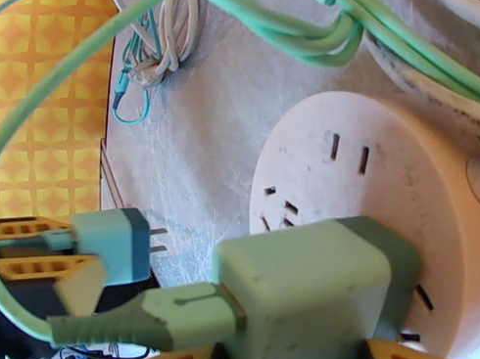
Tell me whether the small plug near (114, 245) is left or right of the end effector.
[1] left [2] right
1
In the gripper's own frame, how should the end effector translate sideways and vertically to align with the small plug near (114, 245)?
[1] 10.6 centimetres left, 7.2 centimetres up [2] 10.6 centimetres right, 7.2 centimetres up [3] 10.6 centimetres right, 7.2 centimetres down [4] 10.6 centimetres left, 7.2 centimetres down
4
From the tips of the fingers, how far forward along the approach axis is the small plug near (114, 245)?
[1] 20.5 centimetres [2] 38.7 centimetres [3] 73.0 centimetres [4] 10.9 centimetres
4
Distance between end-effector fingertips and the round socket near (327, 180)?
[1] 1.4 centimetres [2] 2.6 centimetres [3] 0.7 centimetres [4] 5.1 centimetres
4
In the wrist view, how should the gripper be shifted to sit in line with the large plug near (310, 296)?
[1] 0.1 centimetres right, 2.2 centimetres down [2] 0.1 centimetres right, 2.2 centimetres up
2
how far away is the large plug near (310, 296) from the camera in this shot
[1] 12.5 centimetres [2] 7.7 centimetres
2
